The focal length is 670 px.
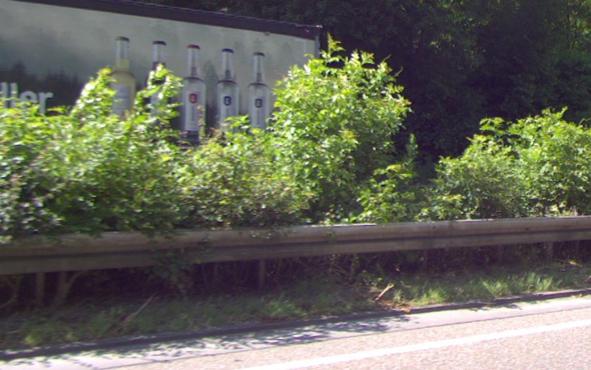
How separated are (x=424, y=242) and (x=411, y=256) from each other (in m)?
0.44

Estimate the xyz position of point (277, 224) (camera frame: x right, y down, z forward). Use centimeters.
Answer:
(-15, 37, 655)

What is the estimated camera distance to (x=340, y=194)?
7.50 m

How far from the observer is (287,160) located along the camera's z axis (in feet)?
24.8

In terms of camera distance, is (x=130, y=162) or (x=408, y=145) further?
(x=408, y=145)

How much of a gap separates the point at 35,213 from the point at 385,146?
446cm

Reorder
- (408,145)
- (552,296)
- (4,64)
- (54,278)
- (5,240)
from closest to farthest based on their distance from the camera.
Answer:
(5,240)
(54,278)
(552,296)
(408,145)
(4,64)

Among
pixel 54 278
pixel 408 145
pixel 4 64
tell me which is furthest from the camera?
pixel 4 64

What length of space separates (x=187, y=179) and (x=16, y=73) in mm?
7325

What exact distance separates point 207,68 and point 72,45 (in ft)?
8.20

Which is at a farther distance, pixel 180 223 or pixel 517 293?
pixel 517 293

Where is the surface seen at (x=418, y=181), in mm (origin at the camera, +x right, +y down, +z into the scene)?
(1833, -48, 9799)

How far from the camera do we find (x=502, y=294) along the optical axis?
705cm

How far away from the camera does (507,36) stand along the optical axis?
30.8 metres

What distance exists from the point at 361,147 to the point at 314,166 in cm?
109

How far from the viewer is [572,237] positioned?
854cm

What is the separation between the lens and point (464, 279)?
722cm

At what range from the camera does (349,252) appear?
24.9ft

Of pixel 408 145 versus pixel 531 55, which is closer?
pixel 408 145

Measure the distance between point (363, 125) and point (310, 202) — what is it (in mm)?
1321

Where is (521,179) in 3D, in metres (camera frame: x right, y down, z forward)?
(3.08, -0.06, 8.81)

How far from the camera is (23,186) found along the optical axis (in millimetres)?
6014

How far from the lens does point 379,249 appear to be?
775 centimetres
